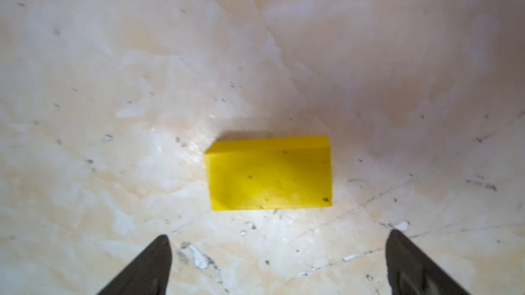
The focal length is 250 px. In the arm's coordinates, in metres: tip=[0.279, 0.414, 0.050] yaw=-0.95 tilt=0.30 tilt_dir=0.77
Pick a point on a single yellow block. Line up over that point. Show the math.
Single yellow block: pixel (269, 175)
Where the gripper would land: (276, 213)
Gap right in the picture ≈ -0.003 m
Gap up in the picture ≈ 0.018 m
Picture right, in the arm's axes = (cos(yaw), sin(yaw)) = (cos(-0.95), sin(-0.95)) = (0.582, -0.813)
Picture up, in the arm's axes = (-sin(yaw), cos(yaw)) = (0.813, 0.582)
Move = gap right × picture right + gap up × picture up = -0.003 × (0.582, -0.813) + 0.018 × (0.813, 0.582) = (0.013, 0.013) m
Target = tip + move = (0.279, 0.414) + (0.013, 0.013) = (0.292, 0.427) m
Distance to move = √(0.013² + 0.013²) = 0.018 m
Lined up before moving (within 0.02 m)? 0.018 < 0.02, so yes
